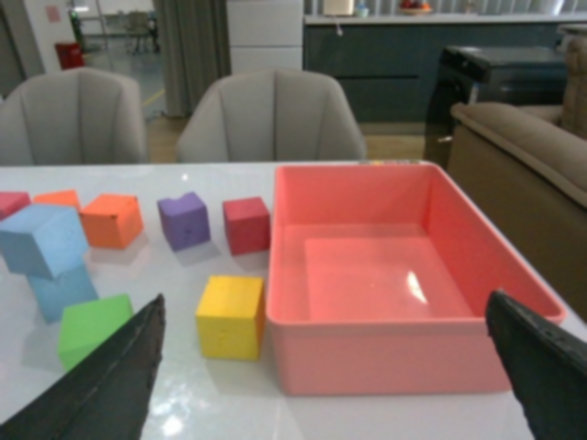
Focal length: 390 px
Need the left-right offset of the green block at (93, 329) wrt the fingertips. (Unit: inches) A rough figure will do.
7 inches left
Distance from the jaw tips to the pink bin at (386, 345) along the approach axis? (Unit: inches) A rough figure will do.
6 inches
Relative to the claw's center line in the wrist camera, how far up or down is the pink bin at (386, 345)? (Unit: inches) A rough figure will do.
7 inches down
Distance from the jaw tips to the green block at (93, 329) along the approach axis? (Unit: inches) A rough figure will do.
7 inches
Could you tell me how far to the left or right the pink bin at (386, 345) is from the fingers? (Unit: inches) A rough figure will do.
3 inches right
